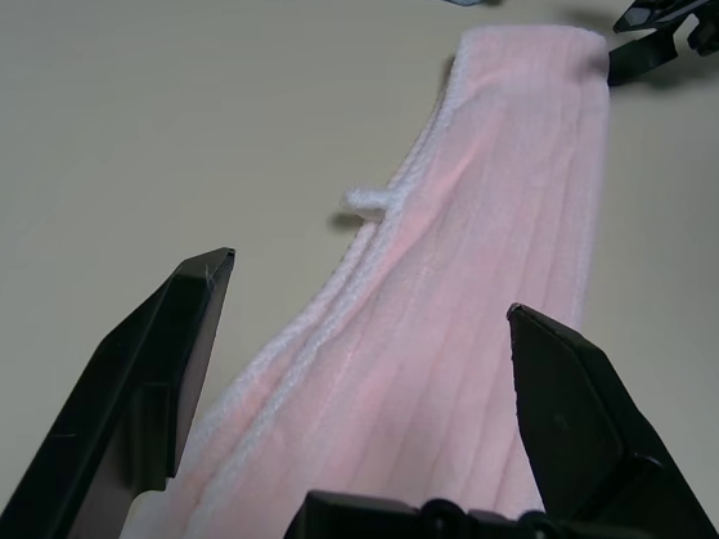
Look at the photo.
camera to pixel x=682, y=432 distance pls
(Unit: inches) Number only. 8.9
For this image, determine the depth of pixel x=59, y=320. (Unit: inches) Number only. 10.3
What's the z-distance of pixel x=669, y=243 from the camera, in inches? Number only. 11.5
At what distance from the camera does pixel x=302, y=205 appear, in inches? Number only. 12.2
